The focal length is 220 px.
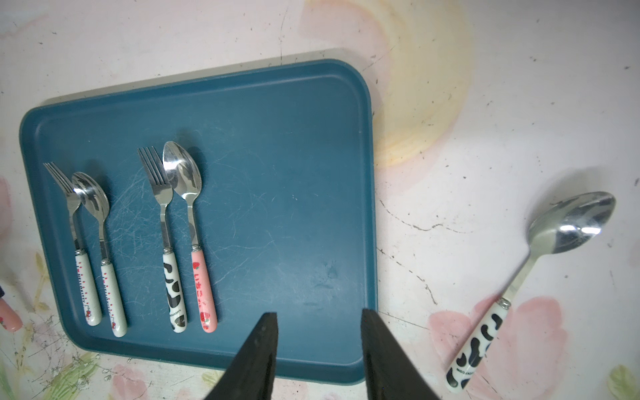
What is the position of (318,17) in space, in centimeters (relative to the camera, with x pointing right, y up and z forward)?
(0.2, 13.8, 18.5)

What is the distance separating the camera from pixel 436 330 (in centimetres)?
19.9

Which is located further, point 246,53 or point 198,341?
point 198,341

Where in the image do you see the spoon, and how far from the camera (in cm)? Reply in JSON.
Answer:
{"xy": [566, 225], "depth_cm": 15.5}

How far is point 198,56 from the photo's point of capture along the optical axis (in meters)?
0.21

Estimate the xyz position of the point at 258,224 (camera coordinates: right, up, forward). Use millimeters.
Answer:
(-56, -25, 216)

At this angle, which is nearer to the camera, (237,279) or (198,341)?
(237,279)

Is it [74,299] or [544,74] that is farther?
[74,299]

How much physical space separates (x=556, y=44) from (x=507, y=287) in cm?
17.1

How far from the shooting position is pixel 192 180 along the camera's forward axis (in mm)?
214

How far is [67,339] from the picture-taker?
291mm

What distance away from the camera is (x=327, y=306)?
21.4cm

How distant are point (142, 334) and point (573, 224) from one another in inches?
16.40

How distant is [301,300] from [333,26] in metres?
0.23

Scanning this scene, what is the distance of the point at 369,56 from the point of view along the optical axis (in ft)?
0.60

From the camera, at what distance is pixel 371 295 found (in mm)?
203

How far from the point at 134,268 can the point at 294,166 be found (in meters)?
0.21

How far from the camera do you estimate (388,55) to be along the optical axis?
7.04 inches
